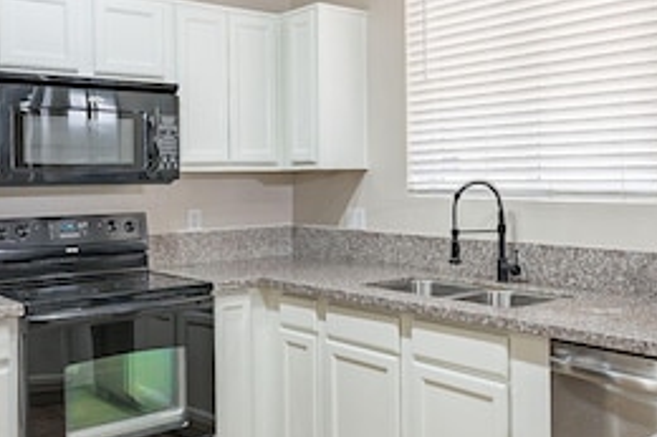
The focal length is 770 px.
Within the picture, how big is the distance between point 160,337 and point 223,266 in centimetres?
82

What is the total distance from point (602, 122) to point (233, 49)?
1.68 metres

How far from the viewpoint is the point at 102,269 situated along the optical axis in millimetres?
3356

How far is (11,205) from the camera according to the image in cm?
318

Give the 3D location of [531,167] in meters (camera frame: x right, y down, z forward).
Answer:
(0.79, -0.20, 3.03)

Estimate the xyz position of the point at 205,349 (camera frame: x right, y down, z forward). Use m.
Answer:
(-0.49, 0.51, 3.04)

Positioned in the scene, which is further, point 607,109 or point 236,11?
point 236,11

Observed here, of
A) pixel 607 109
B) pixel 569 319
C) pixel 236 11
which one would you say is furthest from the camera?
pixel 236 11

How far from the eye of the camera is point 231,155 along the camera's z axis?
356 cm

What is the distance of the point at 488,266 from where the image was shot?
3141 mm

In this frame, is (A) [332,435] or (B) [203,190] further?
(B) [203,190]

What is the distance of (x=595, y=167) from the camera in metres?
2.81

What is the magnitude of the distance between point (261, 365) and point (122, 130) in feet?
3.72

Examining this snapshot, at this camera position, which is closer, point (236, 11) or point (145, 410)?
point (145, 410)

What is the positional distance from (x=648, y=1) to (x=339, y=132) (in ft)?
4.86

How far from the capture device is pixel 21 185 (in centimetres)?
289

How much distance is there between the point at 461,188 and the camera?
3.18 metres

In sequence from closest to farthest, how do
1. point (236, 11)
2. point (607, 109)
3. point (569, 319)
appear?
point (569, 319) < point (607, 109) < point (236, 11)

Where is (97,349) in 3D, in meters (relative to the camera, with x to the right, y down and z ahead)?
(-0.83, 0.46, 2.74)

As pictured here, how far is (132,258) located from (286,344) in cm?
83

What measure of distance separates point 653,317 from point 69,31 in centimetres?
232

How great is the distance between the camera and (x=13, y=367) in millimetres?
2614

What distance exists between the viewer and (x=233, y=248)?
389 cm
